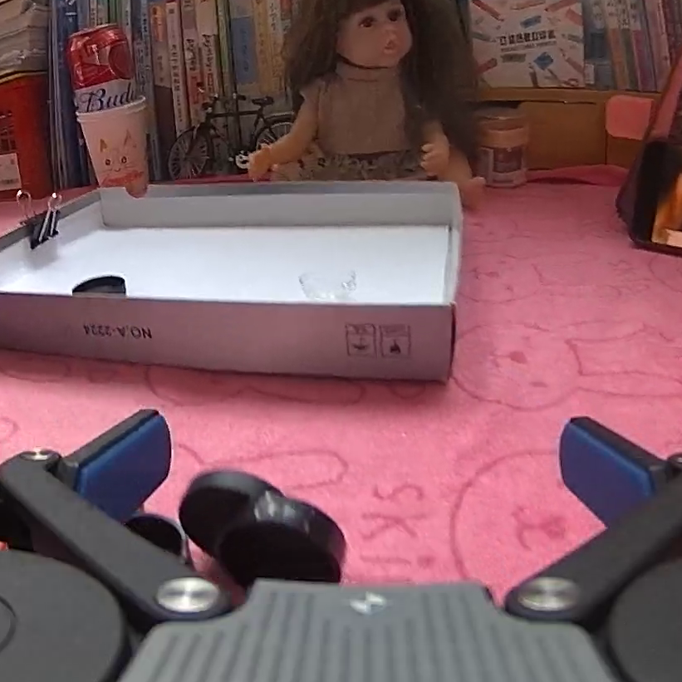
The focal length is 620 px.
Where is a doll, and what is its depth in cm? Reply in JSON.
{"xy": [380, 71], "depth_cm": 54.5}
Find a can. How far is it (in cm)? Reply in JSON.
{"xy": [98, 56], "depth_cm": 57.1}
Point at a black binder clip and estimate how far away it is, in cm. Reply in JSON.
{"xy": [43, 229], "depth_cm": 41.7}
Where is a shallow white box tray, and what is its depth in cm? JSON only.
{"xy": [278, 277], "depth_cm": 38.0}
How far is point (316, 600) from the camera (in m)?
0.056
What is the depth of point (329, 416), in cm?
24.2
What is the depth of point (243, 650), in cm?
4.8
